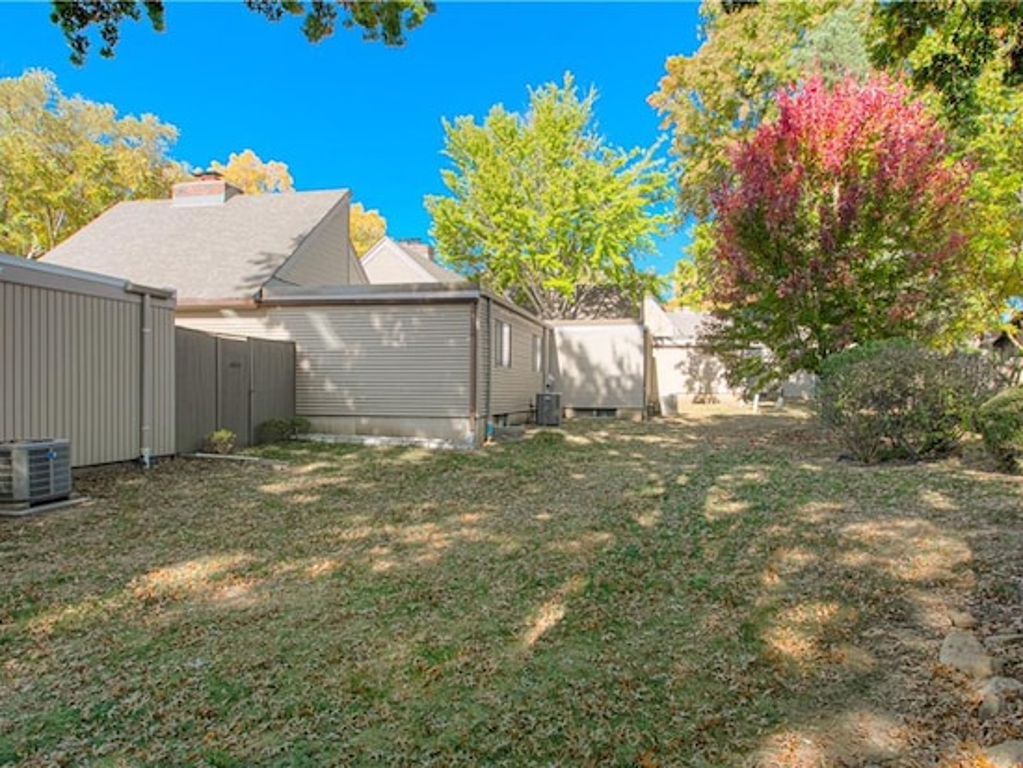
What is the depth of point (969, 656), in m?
2.922
